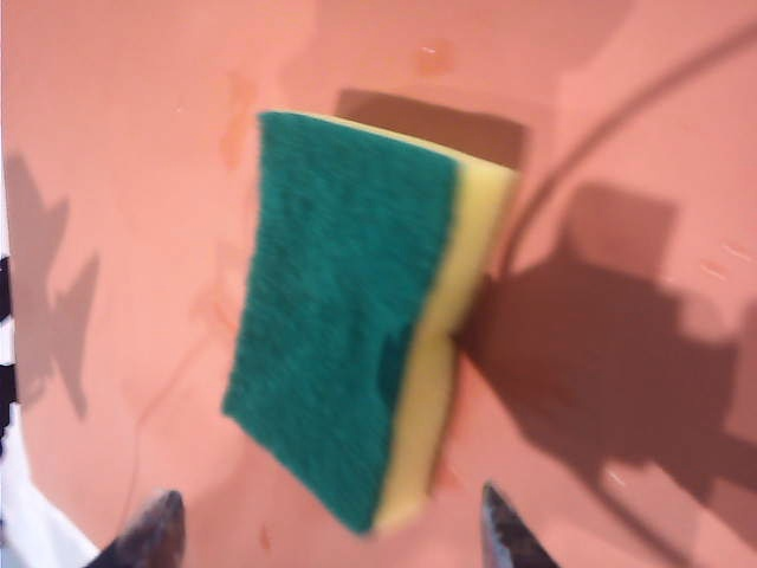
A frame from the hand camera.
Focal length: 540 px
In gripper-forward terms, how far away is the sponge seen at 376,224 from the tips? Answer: 5.8 cm.
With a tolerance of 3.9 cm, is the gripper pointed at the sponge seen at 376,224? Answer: Yes.
